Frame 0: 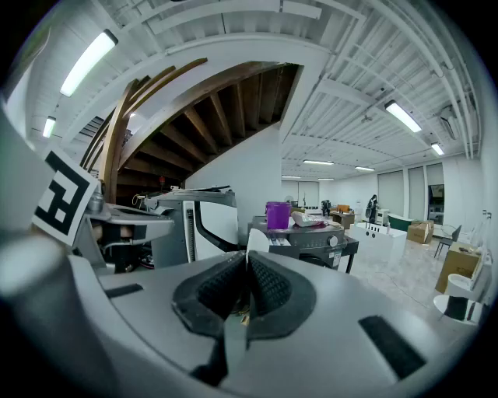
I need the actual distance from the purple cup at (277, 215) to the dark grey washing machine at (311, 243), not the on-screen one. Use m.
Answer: 0.26m.
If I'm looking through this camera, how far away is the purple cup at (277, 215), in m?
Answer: 0.70m.
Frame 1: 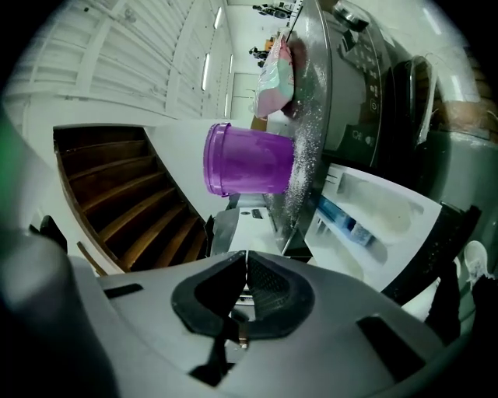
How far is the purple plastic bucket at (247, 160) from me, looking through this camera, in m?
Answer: 0.21m.
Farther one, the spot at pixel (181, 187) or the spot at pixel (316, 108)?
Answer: The spot at pixel (181, 187).
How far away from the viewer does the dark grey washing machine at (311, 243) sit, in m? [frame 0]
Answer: 0.61m.
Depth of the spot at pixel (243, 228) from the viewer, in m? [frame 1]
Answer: 0.50m.
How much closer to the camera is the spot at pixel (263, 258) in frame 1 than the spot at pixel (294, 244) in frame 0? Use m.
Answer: 0.53m.
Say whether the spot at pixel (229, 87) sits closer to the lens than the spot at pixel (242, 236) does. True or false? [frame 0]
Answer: True.
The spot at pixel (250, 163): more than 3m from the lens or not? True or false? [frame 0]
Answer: False.
